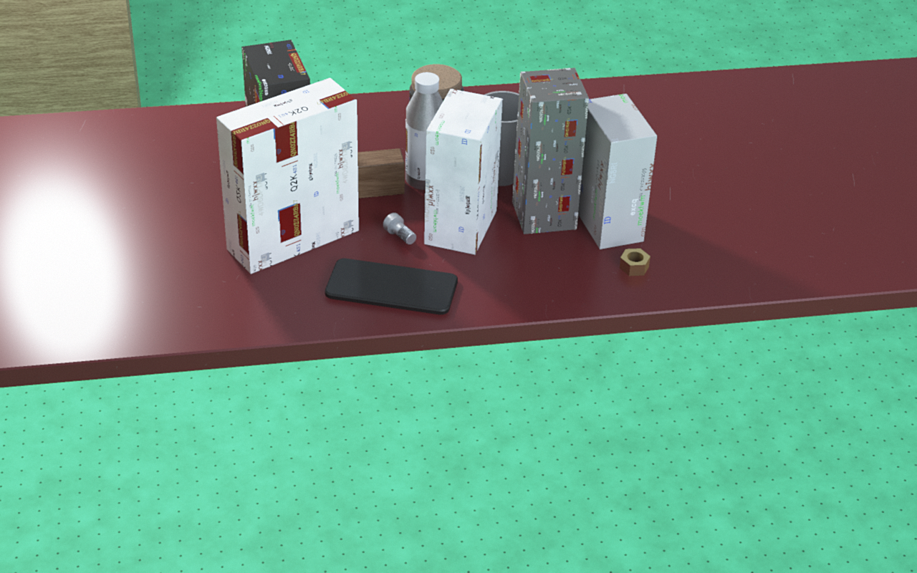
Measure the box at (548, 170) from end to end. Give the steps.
Physical size ≈ 20.8 cm
Edge pixels: (545, 231), (555, 70)
Apparent size = √((555 − 545)² + (231 − 70)²) = 161 px
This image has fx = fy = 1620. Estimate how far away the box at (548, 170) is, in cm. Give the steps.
Depth = focal length × physical size ÷ apparent size = 1620 × 20.8 ÷ 161 = 209.3 cm
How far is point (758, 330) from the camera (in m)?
3.204
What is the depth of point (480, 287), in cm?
195.7
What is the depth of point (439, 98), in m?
2.045
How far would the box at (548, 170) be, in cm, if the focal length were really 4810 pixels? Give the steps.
Depth = focal length × physical size ÷ apparent size = 4810 × 20.8 ÷ 161 = 621.4 cm
